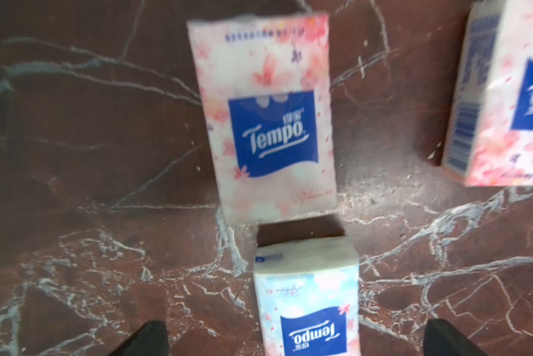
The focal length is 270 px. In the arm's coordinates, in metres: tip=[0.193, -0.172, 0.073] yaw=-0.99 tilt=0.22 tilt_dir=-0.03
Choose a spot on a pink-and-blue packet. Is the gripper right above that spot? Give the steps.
Pink-and-blue packet: pixel (309, 314)
Going straight down, the gripper lands at: (285, 262)
Gap right in the image ≈ 0.012 m
Gap up in the image ≈ -0.024 m
Image right, in the arm's axes = (cos(yaw), sin(yaw)) = (cos(-0.99), sin(-0.99)) = (0.549, -0.836)
Image up, in the arm's axes = (-sin(yaw), cos(yaw)) = (0.836, 0.549)
Move = gap right × image right + gap up × image up = 0.012 × (0.549, -0.836) + (-0.024) × (0.836, 0.549) = (-0.013, -0.023) m
Goal = tip + move = (0.193, -0.172) + (-0.013, -0.023) = (0.180, -0.195) m
Length of the move = √((-0.013)² + (-0.023)²) = 0.026 m
Lined up (within 0.02 m)? 0.026 ≥ 0.02, so no
